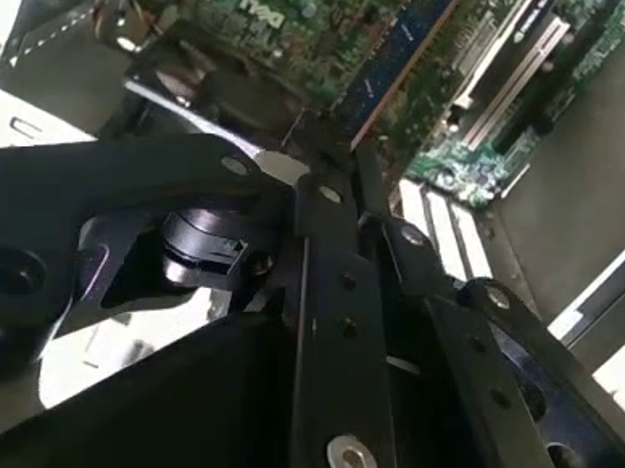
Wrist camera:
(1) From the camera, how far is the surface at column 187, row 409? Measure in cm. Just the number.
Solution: 7.1
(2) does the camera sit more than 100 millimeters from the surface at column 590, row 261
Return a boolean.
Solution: true
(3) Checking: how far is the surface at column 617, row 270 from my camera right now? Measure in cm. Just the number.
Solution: 24.5
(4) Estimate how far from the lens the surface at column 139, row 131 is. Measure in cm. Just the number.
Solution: 23.5
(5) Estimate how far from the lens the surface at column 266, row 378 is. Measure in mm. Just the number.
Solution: 80
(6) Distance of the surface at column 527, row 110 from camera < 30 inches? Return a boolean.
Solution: true
